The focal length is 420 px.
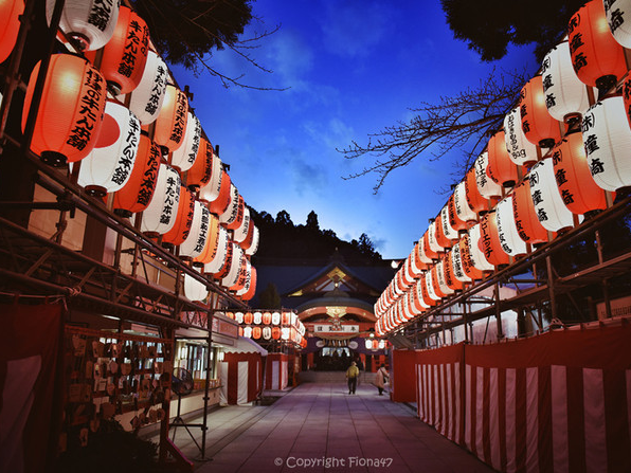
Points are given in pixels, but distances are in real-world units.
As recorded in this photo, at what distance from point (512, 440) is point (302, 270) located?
147ft

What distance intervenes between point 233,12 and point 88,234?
19.4 ft

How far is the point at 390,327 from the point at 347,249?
54.1 meters

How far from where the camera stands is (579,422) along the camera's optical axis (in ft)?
14.8

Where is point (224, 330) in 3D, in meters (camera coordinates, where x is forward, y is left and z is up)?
(19.17, 4.14, -4.32)

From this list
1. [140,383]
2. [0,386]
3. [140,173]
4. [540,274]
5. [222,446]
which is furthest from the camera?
[540,274]

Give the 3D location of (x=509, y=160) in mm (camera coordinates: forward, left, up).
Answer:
(6845, -3225, 1263)

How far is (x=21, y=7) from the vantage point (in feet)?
13.6

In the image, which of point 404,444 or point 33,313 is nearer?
point 33,313

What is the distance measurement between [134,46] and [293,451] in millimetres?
8465

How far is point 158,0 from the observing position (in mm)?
7309

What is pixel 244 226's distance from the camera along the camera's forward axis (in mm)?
11240

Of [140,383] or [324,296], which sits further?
[324,296]

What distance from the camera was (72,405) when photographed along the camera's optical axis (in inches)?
207

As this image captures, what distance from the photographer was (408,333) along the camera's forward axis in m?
23.0

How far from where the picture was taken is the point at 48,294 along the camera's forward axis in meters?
5.56

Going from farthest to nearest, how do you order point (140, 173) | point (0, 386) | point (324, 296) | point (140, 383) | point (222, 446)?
point (324, 296)
point (222, 446)
point (140, 383)
point (140, 173)
point (0, 386)

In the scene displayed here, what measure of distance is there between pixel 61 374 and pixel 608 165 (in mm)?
6017

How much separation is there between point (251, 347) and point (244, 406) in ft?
12.0

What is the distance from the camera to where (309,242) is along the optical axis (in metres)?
78.5

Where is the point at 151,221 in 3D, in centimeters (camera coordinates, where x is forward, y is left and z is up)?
(615, 239, 21)

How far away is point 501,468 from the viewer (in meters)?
6.66

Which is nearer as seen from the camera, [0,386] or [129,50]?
[0,386]
